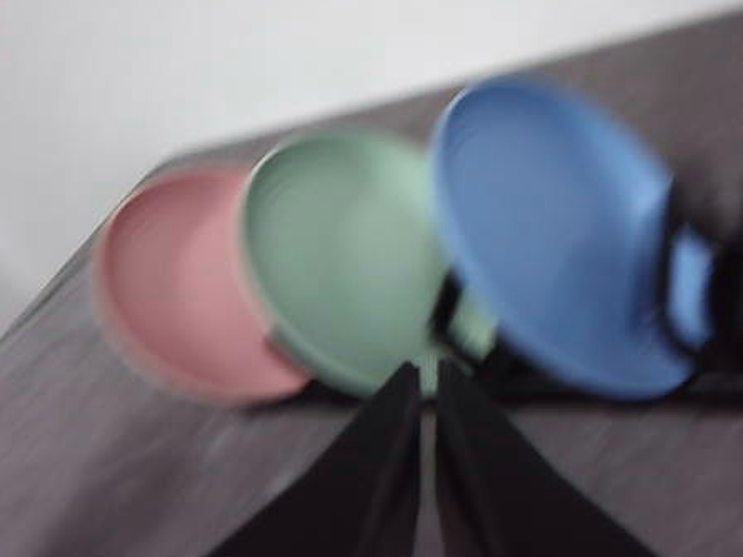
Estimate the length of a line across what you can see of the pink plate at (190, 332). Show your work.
True size ≈ 17.6 cm
Edge pixels: (156, 178), (221, 400)
Apparent size = √((221 - 156)² + (400 - 178)²) = 231 px
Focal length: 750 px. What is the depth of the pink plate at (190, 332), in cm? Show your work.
Distance from the camera = focal length × true size / apparent size = 750 × 17.6 / 231 = 57.1 cm
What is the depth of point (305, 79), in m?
0.942
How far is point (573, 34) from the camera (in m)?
0.787
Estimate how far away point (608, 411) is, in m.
0.435
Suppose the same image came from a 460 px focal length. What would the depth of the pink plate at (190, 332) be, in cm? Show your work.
Distance from the camera = focal length × true size / apparent size = 460 × 17.6 / 231 = 35.0 cm
